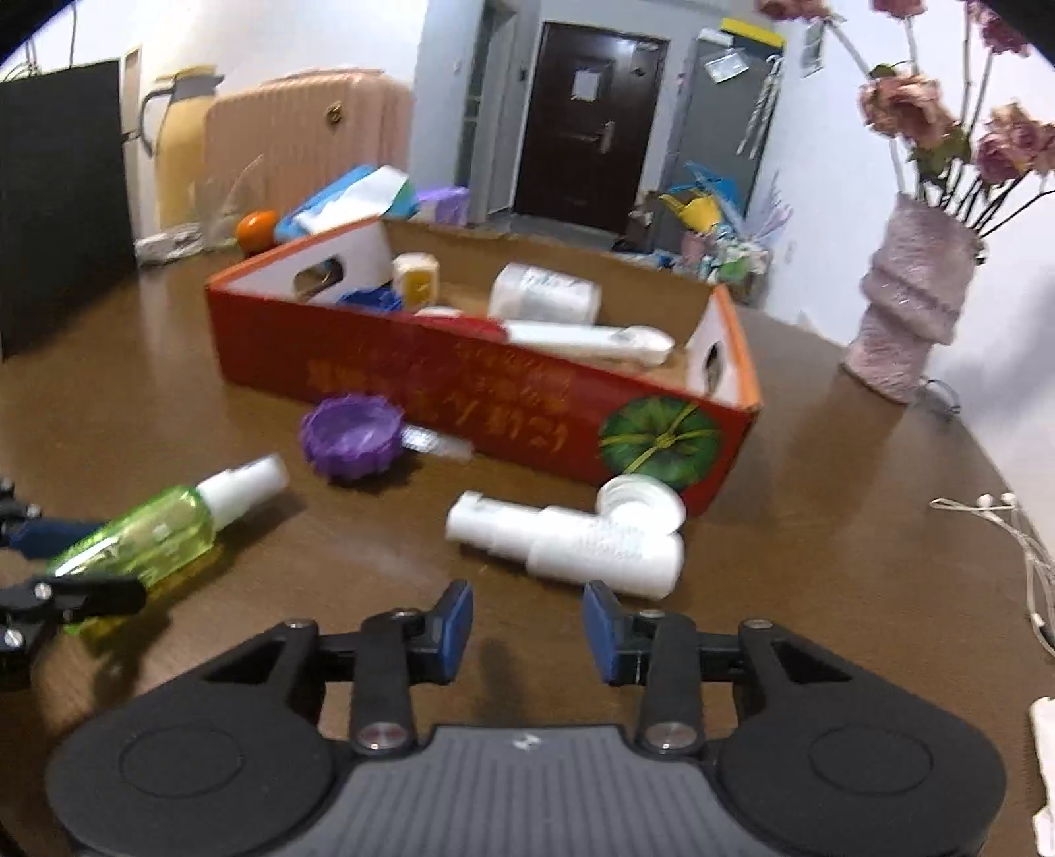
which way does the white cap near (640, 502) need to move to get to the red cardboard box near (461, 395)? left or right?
left
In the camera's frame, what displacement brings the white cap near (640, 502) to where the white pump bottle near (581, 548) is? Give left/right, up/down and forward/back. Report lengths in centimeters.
left 3.3, down 1.6 and back 4.0
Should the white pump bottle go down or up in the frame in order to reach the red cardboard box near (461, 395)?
up
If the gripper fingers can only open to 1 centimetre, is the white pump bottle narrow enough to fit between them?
no
